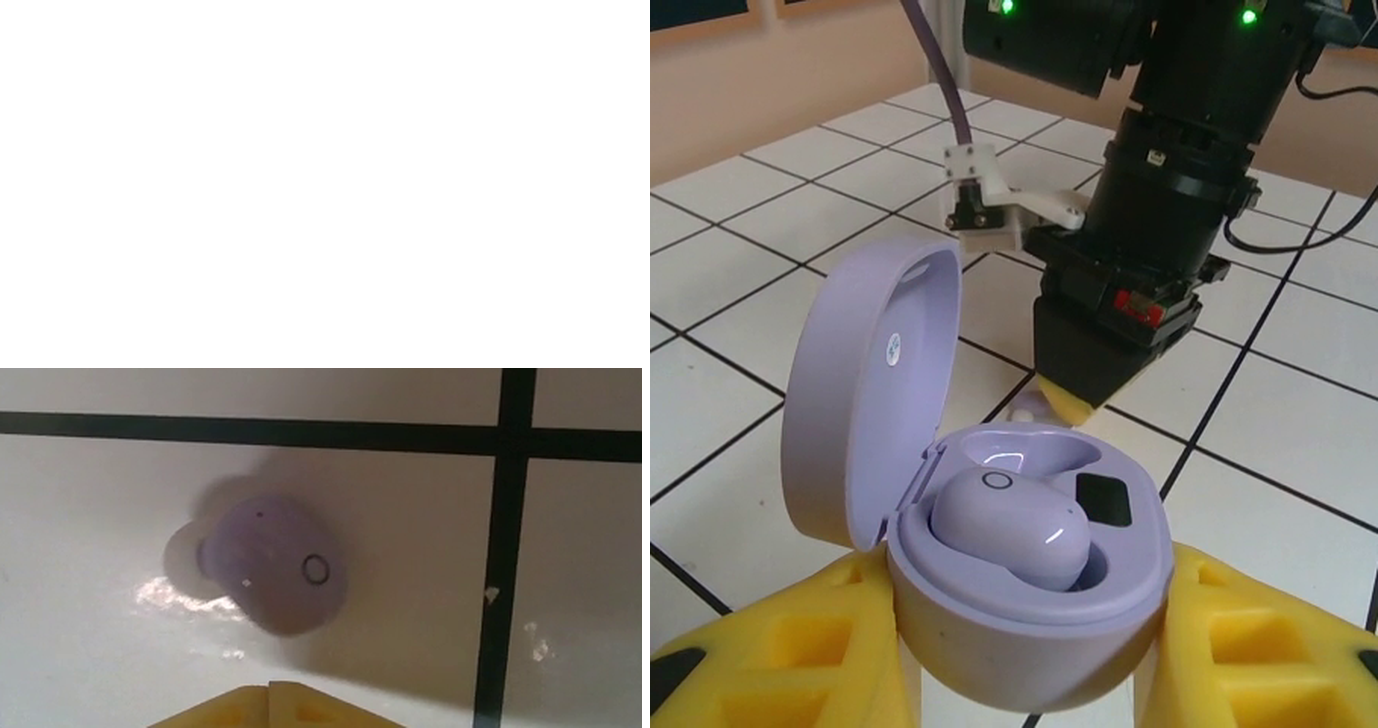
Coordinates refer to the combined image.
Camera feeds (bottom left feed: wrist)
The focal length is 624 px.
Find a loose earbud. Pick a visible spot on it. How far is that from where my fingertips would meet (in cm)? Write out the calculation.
Where the fingertips would meet: pixel (269, 718), depth ≈ 9.3 cm
Loose earbud: pixel (273, 562), depth ≈ 8.2 cm
Forward = object depth - fingertip depth = 8.2 - 9.3 = -1.1 cm
Right of the fingertips ≈ 0.0 cm
Down from the fingertips ≈ -2.5 cm
Distance = √(forward² + right² + down²) = √((-1.1)² + 0.0² + (-2.5)²) = 2.7 cm
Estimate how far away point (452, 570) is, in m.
0.087
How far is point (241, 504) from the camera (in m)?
0.088
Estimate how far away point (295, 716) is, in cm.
7.9
